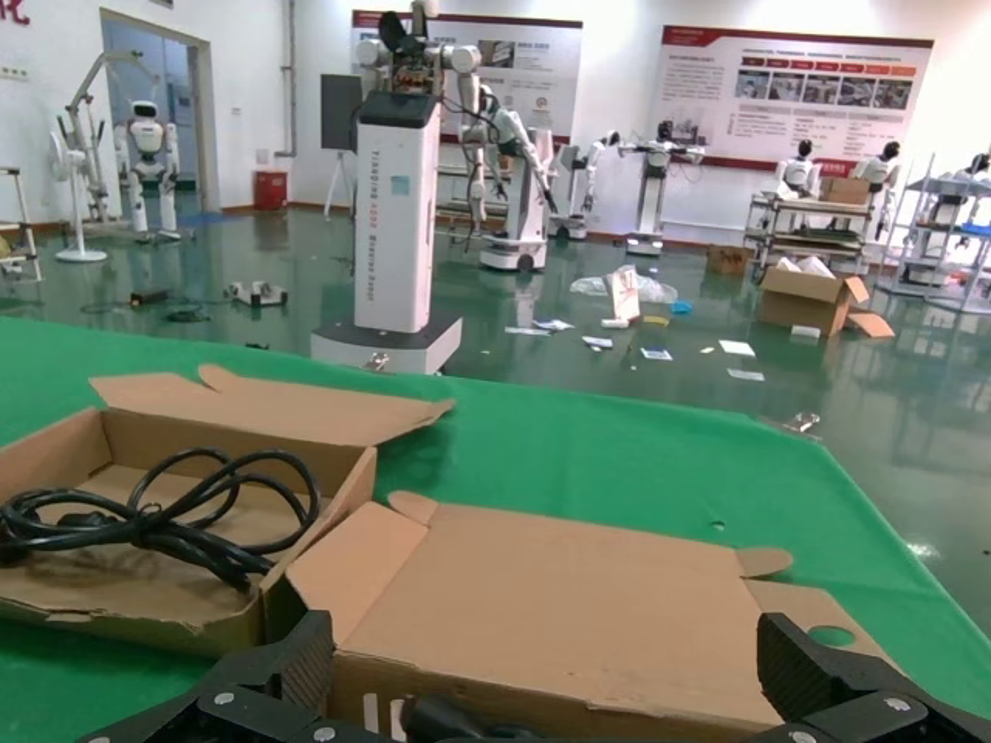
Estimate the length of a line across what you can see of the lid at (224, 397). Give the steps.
Physical span ≈ 31.3 cm
Endpoints: (94, 379), (425, 426)
Span in pixels = √((425 - 94)² + (426 - 379)²) = 334 px
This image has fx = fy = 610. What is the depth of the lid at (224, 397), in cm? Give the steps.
Distance = focal length · physical span / span in pixels = 610 · 31.3 / 334 = 57.2 cm
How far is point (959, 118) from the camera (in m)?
5.945
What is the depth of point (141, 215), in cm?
551.5
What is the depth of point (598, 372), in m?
3.259
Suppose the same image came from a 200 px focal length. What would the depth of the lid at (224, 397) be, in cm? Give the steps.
Distance = focal length · physical span / span in pixels = 200 · 31.3 / 334 = 18.7 cm
